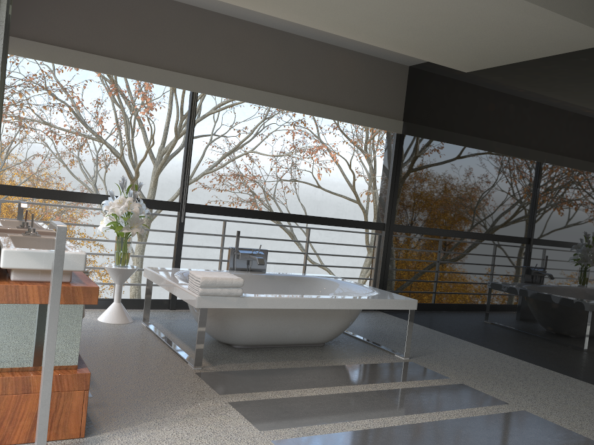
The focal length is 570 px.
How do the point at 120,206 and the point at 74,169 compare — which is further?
the point at 74,169

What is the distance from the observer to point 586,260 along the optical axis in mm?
4797

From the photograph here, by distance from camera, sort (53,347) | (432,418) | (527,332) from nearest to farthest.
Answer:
(53,347), (432,418), (527,332)

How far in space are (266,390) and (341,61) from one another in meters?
4.12

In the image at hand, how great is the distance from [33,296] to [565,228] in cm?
429

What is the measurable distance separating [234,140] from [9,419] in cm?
549

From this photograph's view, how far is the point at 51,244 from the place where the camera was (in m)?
3.12

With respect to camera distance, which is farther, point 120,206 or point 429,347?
point 429,347

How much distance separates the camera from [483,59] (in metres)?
5.57

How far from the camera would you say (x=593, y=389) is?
450 centimetres

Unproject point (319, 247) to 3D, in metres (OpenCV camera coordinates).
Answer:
(0.33, 0.37, 8.31)

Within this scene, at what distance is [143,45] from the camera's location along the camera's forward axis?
5.35m

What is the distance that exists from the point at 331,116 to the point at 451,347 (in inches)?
110

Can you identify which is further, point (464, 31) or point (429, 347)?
point (429, 347)

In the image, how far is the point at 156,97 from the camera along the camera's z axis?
23.5 ft

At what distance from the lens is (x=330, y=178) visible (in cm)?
845

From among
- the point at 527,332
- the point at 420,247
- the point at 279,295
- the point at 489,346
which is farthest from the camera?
the point at 420,247

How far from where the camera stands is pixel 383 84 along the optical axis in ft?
22.2

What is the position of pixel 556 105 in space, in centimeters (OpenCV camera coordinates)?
(232, -105, 517)

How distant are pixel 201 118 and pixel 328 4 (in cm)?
1406

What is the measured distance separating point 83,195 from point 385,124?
3532 millimetres

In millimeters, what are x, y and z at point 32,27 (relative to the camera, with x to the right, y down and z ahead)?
(-2265, -1673, 4874)

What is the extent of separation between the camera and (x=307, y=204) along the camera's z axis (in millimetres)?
8159
